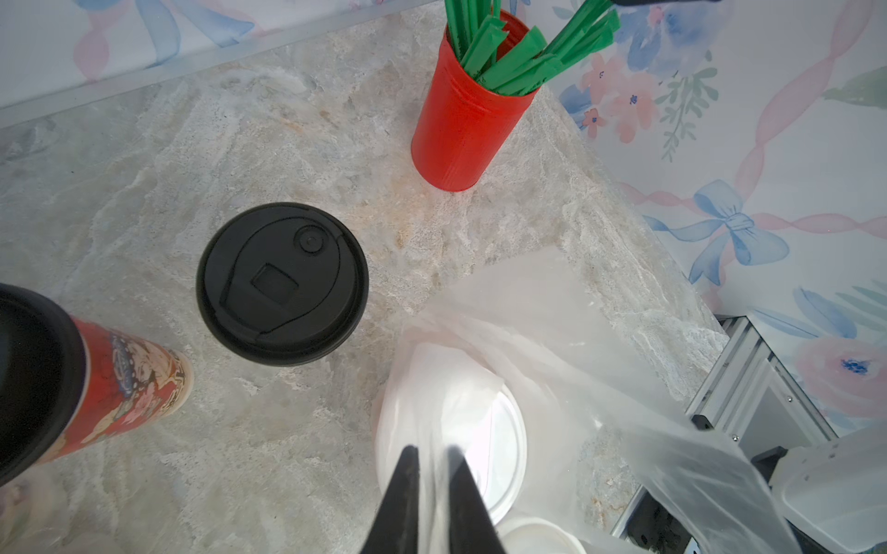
> Swinging the camera left or right: which one points it more at the black-lidded cup near (282, 272)?
left
> Which way in the image should the red printed cup near (90, 382) be dragged so it ends up nearer the black-lidded cup near (282, 272), right or left?
right
> If the image were wrongly displayed as its mirror image, which way would one look from the green straw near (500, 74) to find the red printed cup near (90, 382), left or right?
right
> Suppose the image is a map with north at the bottom. Is the green straw north of the red printed cup near (90, 382)?
no
> Someone says the red printed cup near (90, 382) is farther from the camera than the green straw. Are they right?
no
